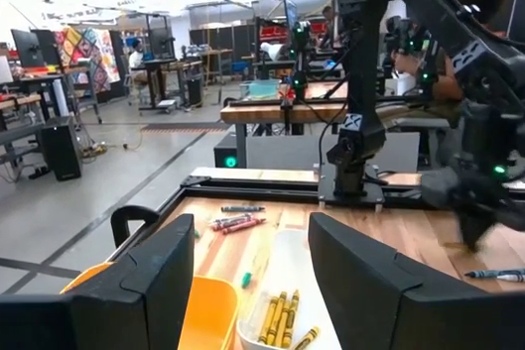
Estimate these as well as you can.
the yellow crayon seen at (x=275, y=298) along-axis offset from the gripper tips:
251mm.
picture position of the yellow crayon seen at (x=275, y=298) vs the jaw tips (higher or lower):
Lower.
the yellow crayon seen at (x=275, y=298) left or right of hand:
Right.
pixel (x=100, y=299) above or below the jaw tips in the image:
Below.
